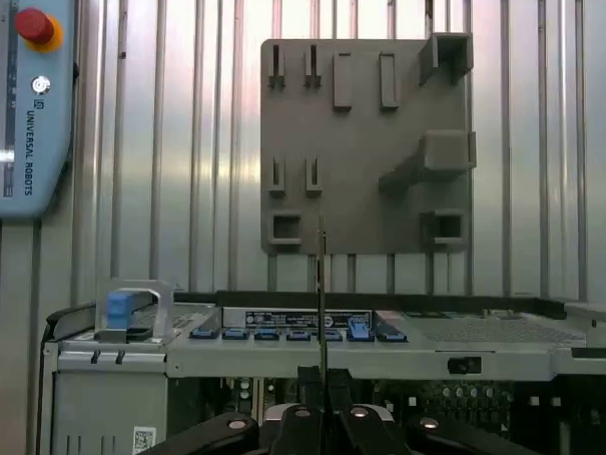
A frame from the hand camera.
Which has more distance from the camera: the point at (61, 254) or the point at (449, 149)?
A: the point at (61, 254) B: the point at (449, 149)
A: the point at (61, 254)
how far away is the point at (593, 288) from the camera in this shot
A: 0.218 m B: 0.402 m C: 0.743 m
B: 0.402 m
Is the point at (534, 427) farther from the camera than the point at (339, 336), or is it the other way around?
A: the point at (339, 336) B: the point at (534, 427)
B: the point at (534, 427)
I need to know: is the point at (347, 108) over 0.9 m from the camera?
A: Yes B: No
B: No
